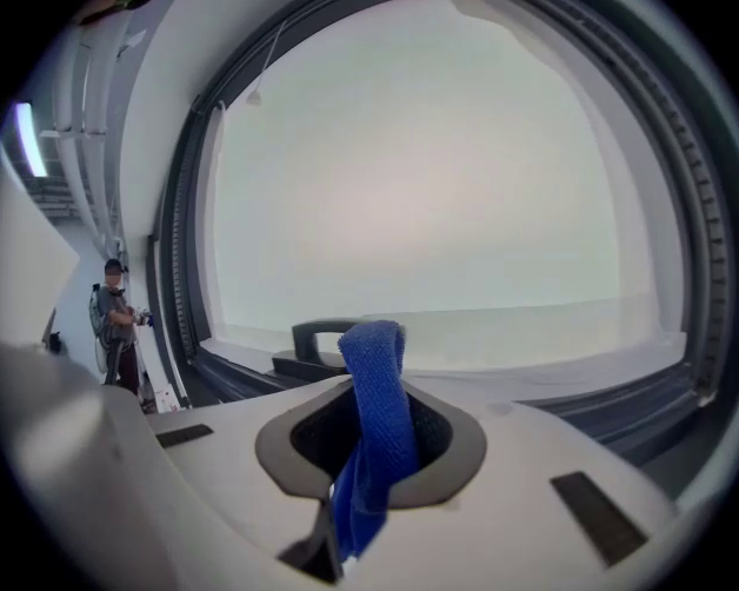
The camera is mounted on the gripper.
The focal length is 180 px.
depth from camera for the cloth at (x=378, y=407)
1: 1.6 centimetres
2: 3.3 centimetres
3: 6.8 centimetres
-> 3
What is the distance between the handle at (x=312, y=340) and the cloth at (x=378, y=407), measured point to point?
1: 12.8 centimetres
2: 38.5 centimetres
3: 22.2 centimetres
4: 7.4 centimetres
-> 1
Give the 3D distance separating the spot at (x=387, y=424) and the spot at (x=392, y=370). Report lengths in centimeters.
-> 2.3 centimetres
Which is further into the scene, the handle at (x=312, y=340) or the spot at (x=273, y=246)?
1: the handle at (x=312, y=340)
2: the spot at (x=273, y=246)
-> 2
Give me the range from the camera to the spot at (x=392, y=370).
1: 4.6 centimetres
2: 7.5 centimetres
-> 2
